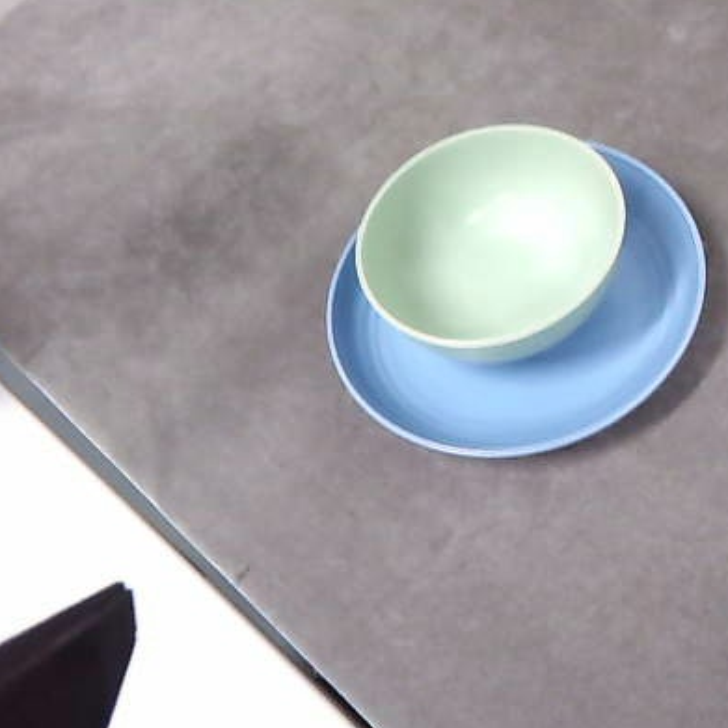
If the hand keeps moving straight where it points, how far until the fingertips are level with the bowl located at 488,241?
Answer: 366 millimeters
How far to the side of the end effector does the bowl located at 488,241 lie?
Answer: right 25 millimeters
